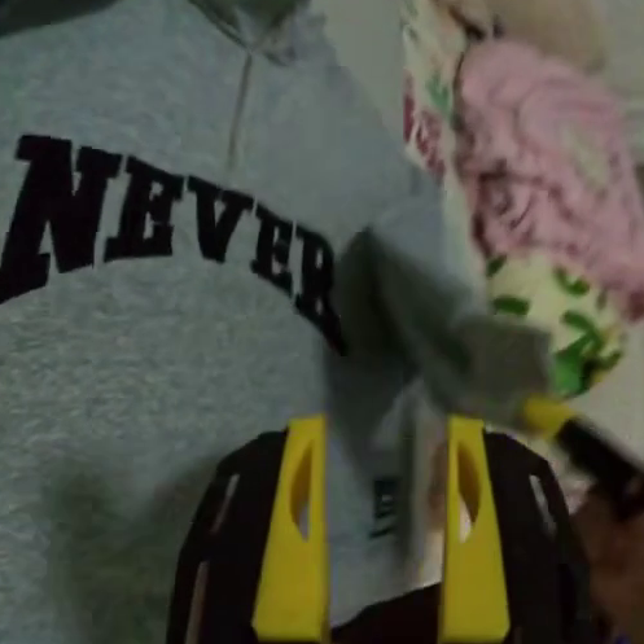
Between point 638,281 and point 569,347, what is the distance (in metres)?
0.508

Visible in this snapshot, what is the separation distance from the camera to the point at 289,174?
486 mm

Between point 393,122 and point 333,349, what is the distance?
21.40 inches

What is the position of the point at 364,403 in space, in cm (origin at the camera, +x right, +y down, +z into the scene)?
(6.3, 12.0, 53.2)

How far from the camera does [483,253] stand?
1.102m

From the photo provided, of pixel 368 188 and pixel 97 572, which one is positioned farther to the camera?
pixel 368 188

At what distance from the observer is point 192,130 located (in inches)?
15.12

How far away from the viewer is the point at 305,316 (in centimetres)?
46.7

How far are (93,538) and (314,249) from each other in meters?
0.414

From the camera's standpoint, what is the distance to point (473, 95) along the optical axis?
109.1 centimetres

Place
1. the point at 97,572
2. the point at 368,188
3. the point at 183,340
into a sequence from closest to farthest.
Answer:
the point at 97,572 < the point at 183,340 < the point at 368,188

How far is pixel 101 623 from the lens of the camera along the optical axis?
0.213 m

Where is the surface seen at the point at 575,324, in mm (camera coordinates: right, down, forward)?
(796, -30, 986)

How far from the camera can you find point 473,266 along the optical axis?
101.3cm

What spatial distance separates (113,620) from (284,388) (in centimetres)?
30.2

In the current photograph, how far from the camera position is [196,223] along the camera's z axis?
1.228 ft

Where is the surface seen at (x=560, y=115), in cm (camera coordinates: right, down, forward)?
(83.9, -84.7, 111.4)

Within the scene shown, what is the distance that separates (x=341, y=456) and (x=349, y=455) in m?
0.017

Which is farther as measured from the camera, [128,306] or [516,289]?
[516,289]

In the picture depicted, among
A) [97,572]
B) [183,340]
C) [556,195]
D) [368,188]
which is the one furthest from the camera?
[556,195]

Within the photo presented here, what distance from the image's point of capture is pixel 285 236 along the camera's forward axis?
46.3 cm

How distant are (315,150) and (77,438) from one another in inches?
18.71

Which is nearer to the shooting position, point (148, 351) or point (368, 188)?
point (148, 351)
